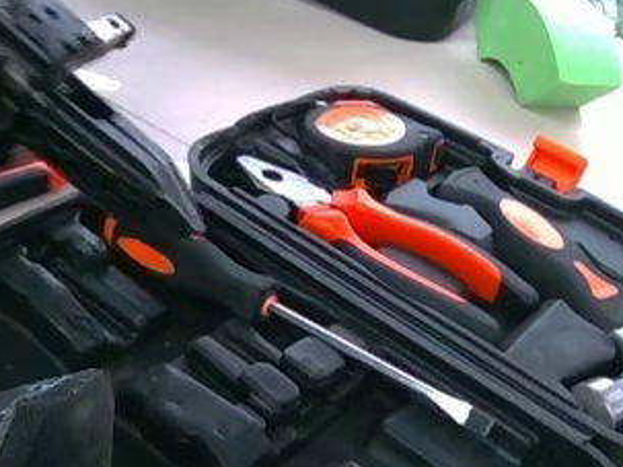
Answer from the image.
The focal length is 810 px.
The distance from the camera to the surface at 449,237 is 35.0 centimeters.
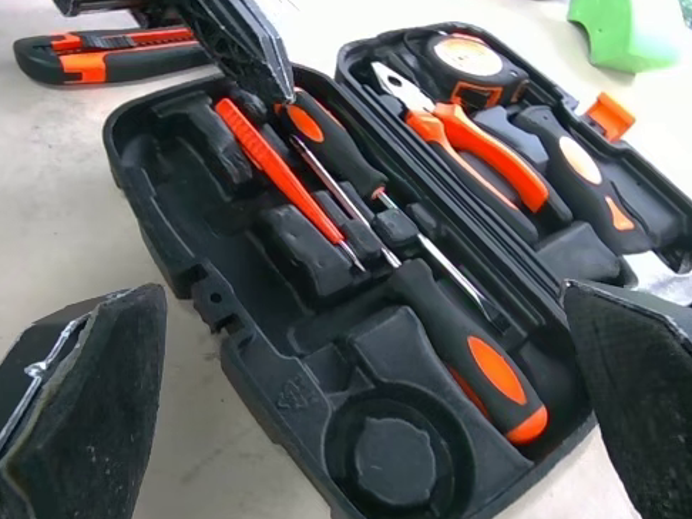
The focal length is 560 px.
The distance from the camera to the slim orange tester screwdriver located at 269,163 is 28.0 centimeters.
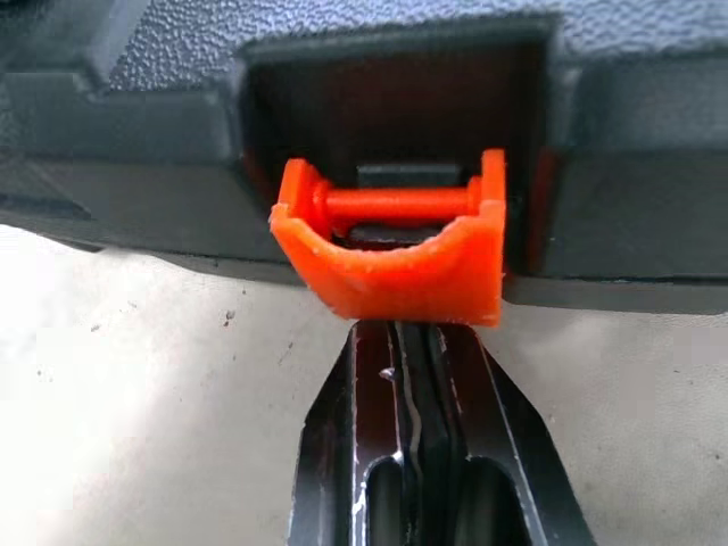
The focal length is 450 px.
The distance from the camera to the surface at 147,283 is 12.0 centimeters.
